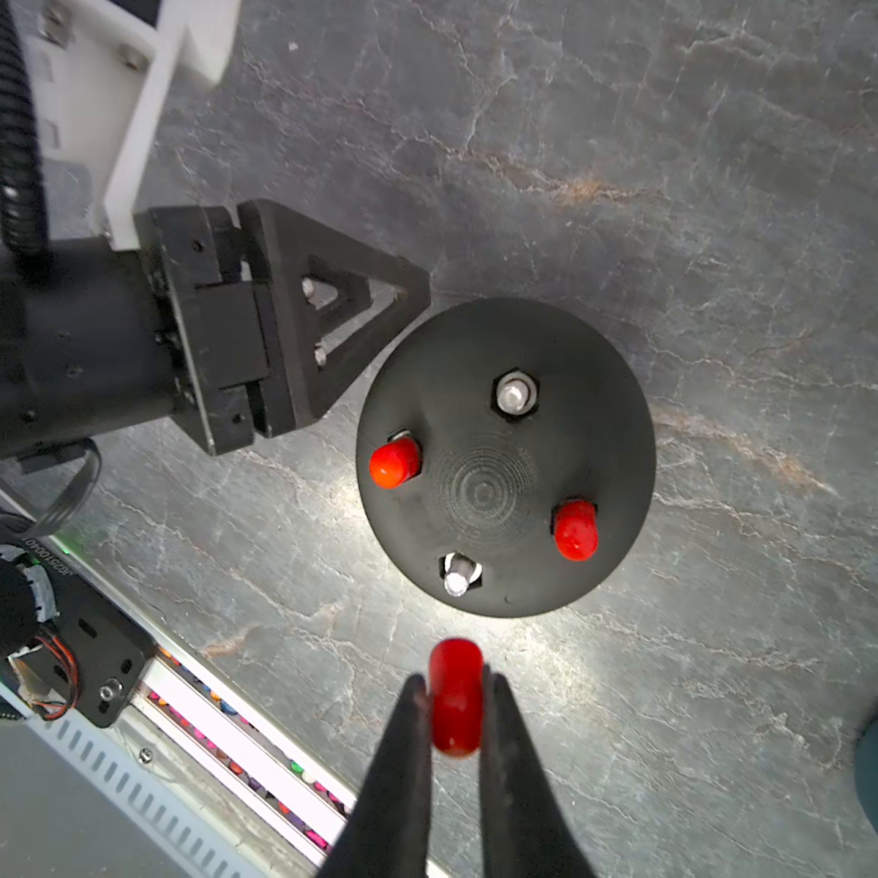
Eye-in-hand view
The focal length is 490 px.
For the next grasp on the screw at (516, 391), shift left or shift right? right
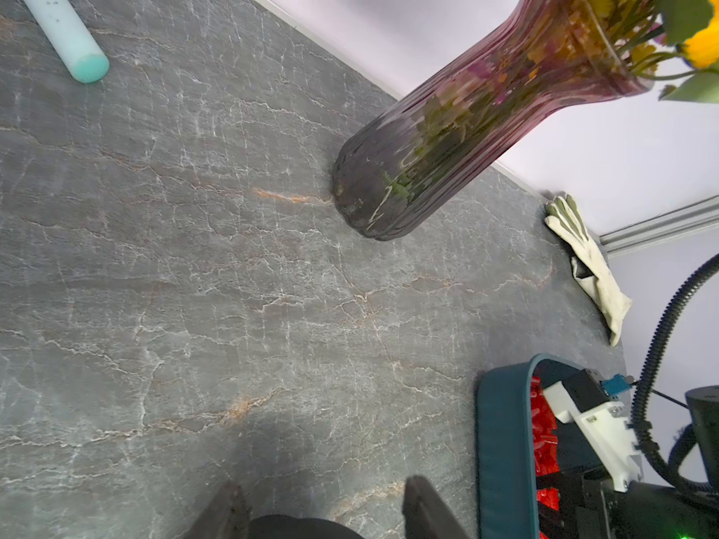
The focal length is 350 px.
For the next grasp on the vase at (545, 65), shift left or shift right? right
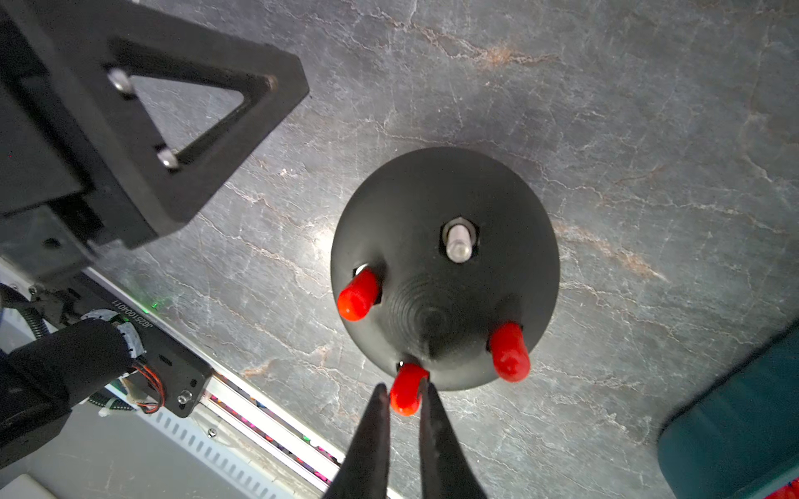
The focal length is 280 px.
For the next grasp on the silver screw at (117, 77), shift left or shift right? left
